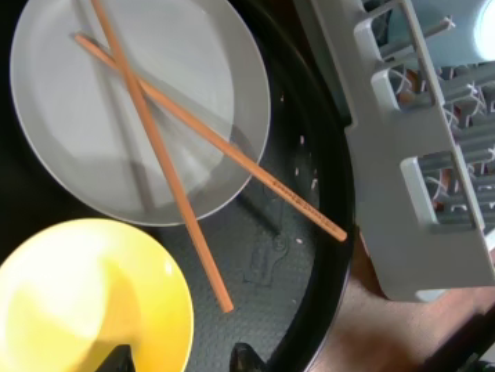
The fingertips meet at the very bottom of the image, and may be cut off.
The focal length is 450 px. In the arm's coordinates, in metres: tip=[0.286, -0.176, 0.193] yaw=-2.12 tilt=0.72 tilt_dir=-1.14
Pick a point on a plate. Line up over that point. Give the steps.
Plate: pixel (89, 295)
Spot straight below the gripper: (41, 299)
Gap right in the picture: about 0.029 m
Gap up in the picture: about 0.002 m
Picture right, in the arm's axes = (cos(yaw), sin(yaw)) = (cos(-2.12), sin(-2.12)) = (-0.522, -0.853)
Picture up, in the arm's axes = (-sin(yaw), cos(yaw)) = (0.853, -0.522)
Move = gap right * picture right + gap up * picture up = 0.029 * (-0.522, -0.853) + 0.002 * (0.853, -0.522) = (-0.013, -0.026) m
Target = tip + move = (0.286, -0.176) + (-0.013, -0.026) = (0.273, -0.202) m
Length of the move = sqrt((-0.013)^2 + (-0.026)^2) = 0.029 m
Lined up before the move (within 0.02 m)? 0.029 >= 0.02, so no
